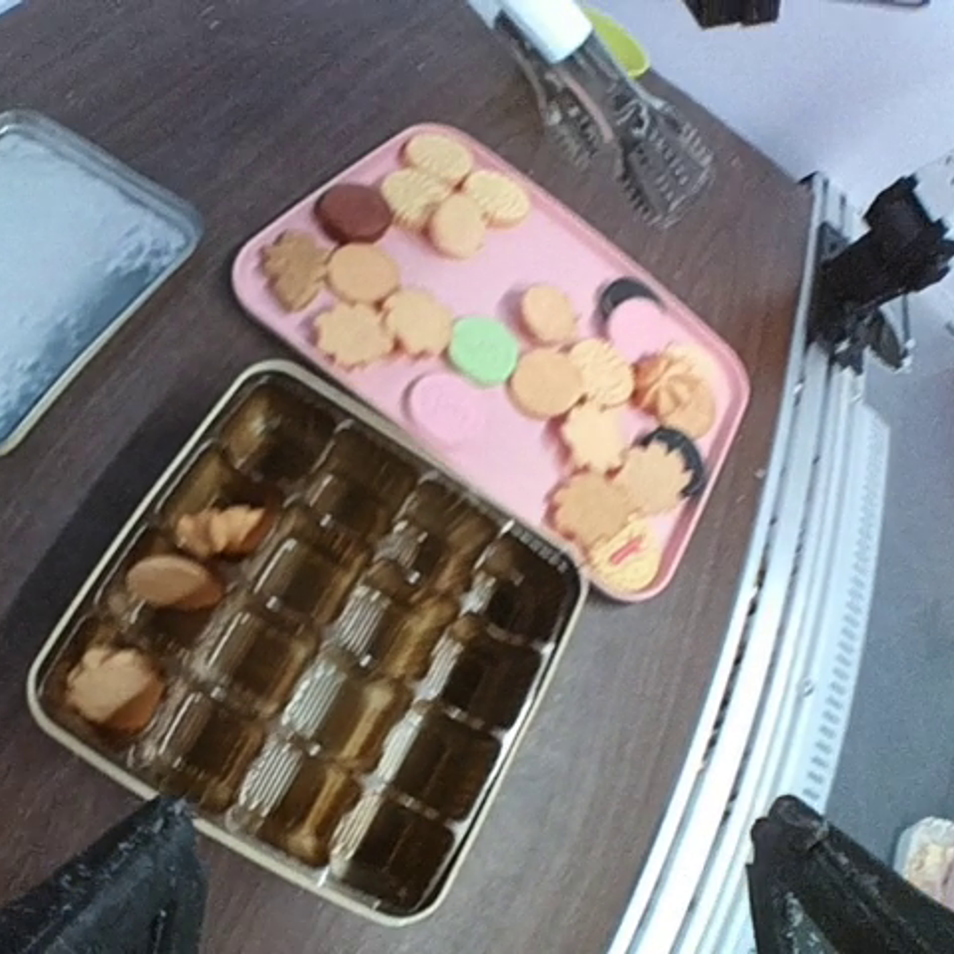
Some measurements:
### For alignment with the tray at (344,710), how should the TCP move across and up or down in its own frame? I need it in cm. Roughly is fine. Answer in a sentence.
In the gripper's frame, pointing the fingers straight at the tray at (344,710) calls for a shift of 6 cm left and 12 cm down.

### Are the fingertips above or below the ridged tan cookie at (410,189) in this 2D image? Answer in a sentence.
In the 2D image, the fingertips are below the ridged tan cookie at (410,189).

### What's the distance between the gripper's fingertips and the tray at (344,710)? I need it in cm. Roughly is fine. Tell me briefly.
20 cm, roughly.

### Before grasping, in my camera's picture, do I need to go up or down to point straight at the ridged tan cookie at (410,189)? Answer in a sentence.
Go up to aim at the ridged tan cookie at (410,189).

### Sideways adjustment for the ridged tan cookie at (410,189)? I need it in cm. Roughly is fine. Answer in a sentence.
It comes to 4 cm left.

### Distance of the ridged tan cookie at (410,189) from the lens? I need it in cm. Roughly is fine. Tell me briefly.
Roughly 40 cm.

